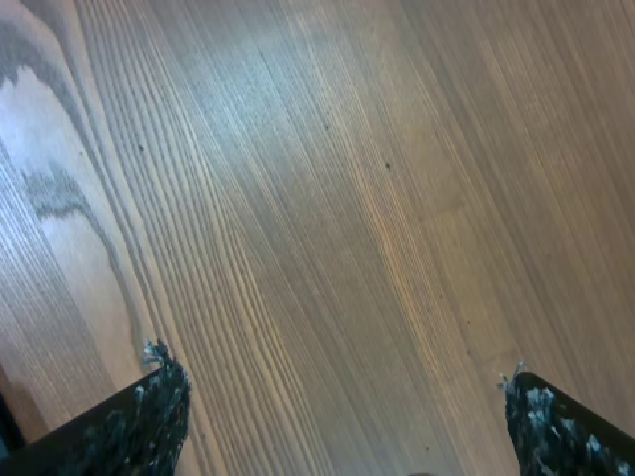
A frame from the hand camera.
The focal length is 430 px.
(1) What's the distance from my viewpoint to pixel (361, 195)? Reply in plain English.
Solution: Looks like 42.2 centimeters.
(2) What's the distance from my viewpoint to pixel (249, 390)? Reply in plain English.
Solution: Looks like 41.0 centimeters.
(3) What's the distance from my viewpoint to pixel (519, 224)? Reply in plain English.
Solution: Looks like 43.9 centimeters.
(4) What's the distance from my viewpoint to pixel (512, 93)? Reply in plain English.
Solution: Looks like 43.9 centimeters.
